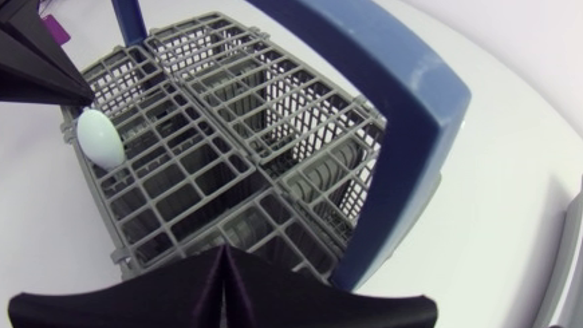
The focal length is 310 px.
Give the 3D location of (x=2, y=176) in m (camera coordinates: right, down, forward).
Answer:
(-0.355, 0.013, 0.251)

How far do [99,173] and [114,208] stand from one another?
2.3 centimetres

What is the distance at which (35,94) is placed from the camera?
133 millimetres

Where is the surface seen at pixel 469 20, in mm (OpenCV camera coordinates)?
(367, -275, 478)

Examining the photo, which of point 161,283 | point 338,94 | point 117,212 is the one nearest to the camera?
point 161,283

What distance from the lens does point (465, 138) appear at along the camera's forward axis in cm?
33.3

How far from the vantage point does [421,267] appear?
24.0 centimetres

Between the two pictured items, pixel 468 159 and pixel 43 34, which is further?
pixel 468 159

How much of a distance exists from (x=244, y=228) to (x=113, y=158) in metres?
0.068

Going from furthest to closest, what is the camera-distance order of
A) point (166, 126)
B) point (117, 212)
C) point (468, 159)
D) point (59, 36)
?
point (59, 36), point (468, 159), point (166, 126), point (117, 212)

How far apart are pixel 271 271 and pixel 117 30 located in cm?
54.2

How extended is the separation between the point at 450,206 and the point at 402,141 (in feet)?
0.882

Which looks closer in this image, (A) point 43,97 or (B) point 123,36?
(A) point 43,97

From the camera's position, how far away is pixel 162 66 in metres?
0.181

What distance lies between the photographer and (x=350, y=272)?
0.098 meters

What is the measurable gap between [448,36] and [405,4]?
0.122 metres

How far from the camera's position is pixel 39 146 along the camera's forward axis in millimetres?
281

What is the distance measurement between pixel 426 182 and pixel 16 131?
1.537 ft

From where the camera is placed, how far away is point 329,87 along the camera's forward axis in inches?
6.94

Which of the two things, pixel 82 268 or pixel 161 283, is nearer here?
pixel 161 283

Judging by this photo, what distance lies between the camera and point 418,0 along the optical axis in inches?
20.96

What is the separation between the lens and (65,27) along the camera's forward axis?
465 mm

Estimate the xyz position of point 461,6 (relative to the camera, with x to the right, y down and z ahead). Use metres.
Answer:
(0.350, -0.301, 0.470)
